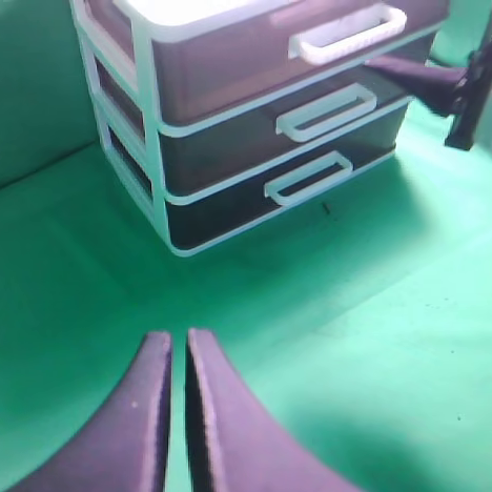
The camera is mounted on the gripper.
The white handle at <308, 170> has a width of 4 centimetres.
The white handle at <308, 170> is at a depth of 59 centimetres.
